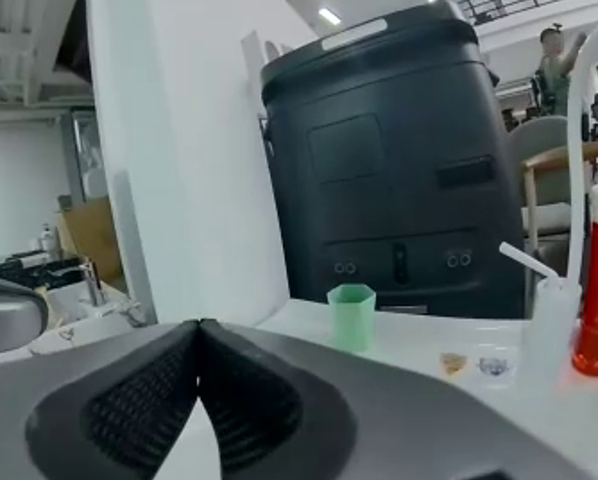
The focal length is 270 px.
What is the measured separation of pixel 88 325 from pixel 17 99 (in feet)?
12.394

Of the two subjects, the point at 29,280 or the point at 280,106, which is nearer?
the point at 280,106

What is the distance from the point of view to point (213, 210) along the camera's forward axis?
45.6 centimetres

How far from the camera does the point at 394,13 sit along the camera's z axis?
0.407 metres

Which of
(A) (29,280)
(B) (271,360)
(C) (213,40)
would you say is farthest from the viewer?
(A) (29,280)

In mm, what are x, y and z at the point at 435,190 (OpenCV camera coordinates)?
(271, -86, 536)

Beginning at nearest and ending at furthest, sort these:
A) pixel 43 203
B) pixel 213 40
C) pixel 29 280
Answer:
pixel 213 40, pixel 29 280, pixel 43 203

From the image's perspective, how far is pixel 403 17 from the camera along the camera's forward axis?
16.06 inches

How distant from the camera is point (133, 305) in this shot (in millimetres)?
614

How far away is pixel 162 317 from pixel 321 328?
0.341m

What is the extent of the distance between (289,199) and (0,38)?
2876 mm

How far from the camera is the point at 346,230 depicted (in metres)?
0.611

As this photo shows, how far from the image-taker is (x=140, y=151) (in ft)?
1.439

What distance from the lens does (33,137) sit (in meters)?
2.166

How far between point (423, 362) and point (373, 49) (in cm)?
53.7

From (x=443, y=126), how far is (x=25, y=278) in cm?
166.7

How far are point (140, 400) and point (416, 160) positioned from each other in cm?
57.5

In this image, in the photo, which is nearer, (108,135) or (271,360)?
(271,360)

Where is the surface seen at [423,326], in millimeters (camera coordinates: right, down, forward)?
(200, 138, 445)

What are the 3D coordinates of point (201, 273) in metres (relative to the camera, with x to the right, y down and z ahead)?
(-0.158, 0.059, 0.436)

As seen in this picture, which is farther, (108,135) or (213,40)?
(108,135)

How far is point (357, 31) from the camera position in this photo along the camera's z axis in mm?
434

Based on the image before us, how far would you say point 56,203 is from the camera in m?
2.510
